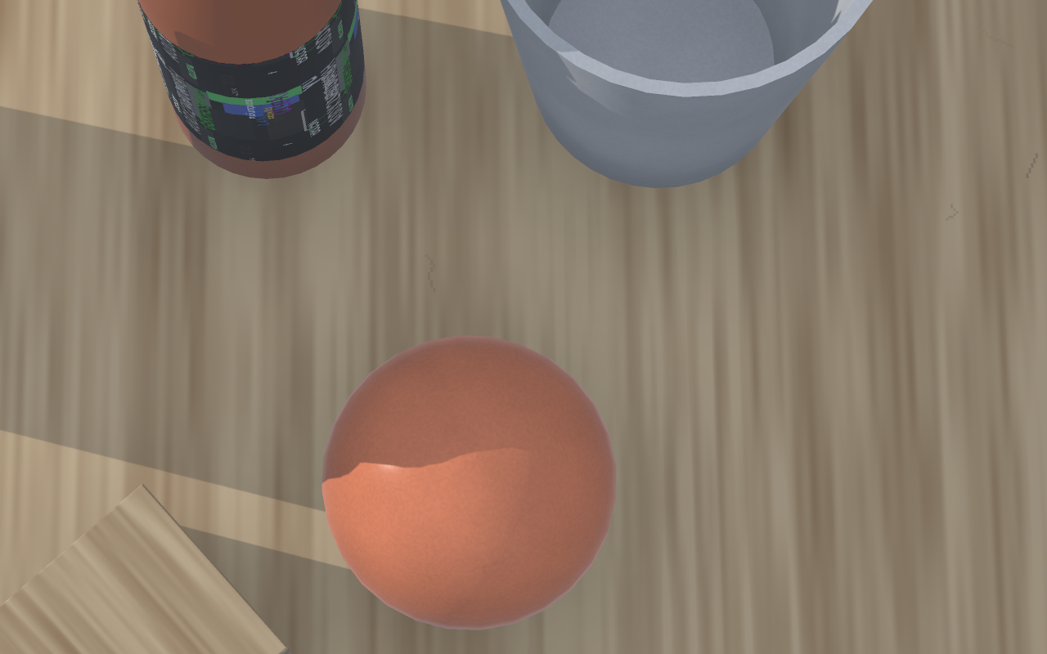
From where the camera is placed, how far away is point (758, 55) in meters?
0.73

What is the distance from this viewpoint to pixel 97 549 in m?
0.65

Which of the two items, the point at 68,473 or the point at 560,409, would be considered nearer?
the point at 560,409

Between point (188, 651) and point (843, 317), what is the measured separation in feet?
0.59

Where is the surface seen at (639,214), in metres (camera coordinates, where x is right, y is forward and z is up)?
(0.028, 0.723, 0.027)

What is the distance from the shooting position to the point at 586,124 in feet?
2.20

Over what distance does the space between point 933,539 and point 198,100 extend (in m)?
0.20

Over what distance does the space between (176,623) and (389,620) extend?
6.7cm

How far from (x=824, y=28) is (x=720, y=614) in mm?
140

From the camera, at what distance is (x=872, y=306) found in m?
0.72

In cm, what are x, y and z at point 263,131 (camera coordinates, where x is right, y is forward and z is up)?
(-6.0, 68.7, 4.5)

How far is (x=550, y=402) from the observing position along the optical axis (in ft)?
2.14

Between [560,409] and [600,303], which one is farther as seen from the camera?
[600,303]

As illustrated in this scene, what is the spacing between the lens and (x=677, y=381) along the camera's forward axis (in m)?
0.71

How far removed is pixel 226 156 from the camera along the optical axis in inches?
28.02

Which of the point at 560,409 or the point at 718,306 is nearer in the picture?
the point at 560,409

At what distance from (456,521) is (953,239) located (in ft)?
0.52

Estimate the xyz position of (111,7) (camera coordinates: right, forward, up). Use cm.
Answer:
(-10.2, 73.4, 7.9)

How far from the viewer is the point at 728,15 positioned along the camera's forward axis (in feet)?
2.40

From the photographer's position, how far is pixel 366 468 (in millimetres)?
648

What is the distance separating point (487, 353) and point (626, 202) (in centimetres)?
8.3
